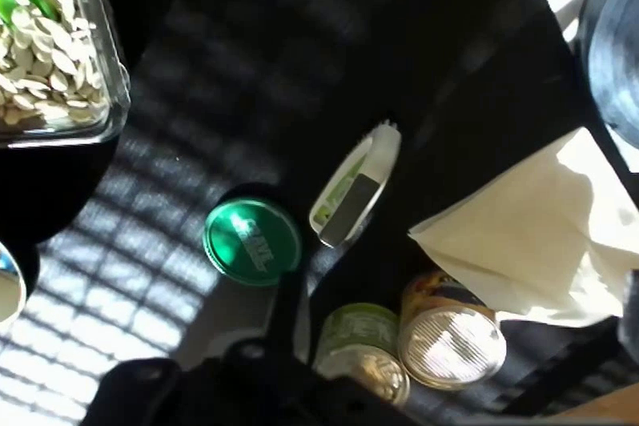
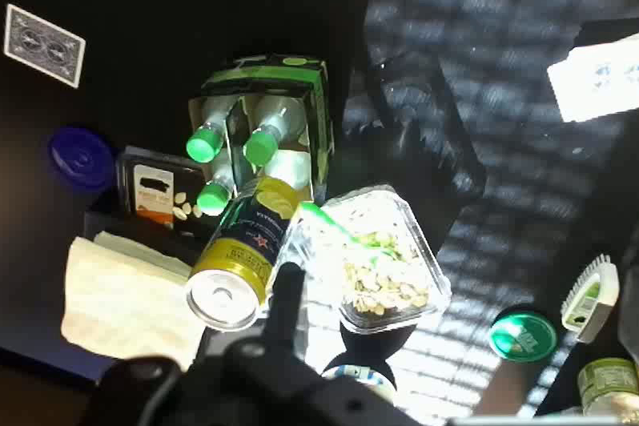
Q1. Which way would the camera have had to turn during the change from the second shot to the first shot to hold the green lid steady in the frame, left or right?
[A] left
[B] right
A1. A

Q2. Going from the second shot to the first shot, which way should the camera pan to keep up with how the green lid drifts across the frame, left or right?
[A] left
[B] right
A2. A

